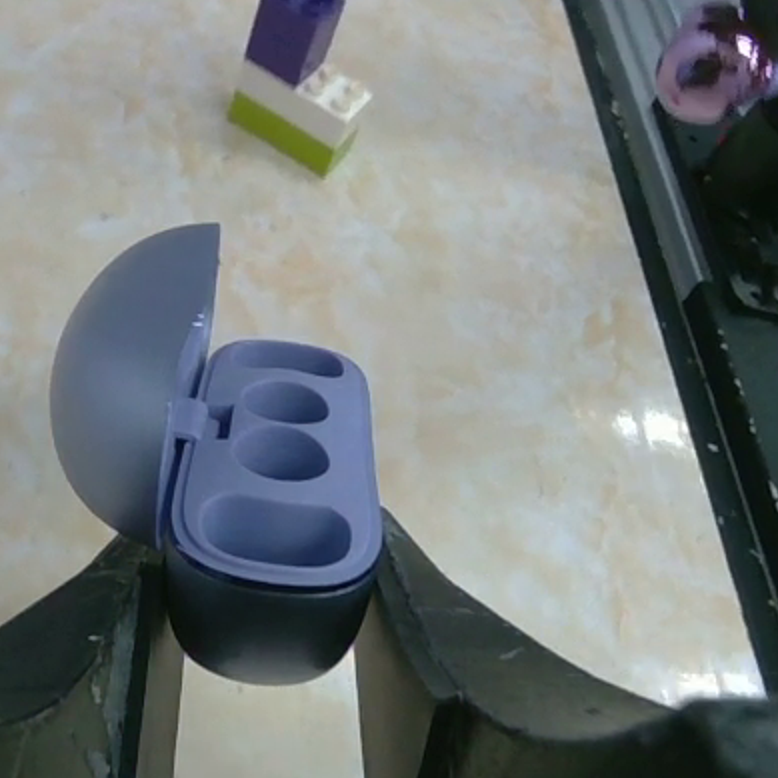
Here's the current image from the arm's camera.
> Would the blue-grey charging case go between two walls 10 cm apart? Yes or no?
yes
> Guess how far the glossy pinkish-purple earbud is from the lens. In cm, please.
15.4 cm
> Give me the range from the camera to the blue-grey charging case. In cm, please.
11.8 cm
